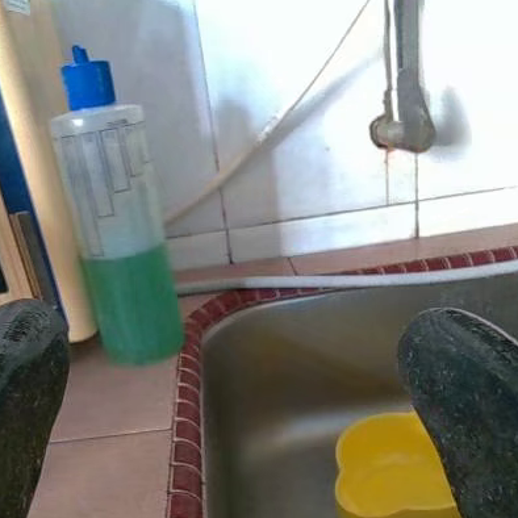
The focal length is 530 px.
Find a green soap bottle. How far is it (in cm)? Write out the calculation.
Location: (100, 145)
Edges: (82, 49), (144, 363)
Size in the image = √((144 − 82)² + (363 − 49)²) = 320 px
Physical size ≈ 20.8 cm
Distance = focal length × physical size ÷ size in the image = 530 × 20.8 ÷ 320 = 34.5 cm
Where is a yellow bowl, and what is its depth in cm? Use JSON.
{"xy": [392, 489], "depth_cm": 39.3}
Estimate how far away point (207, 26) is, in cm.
46.5
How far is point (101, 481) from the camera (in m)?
0.27
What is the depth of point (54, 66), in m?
0.36
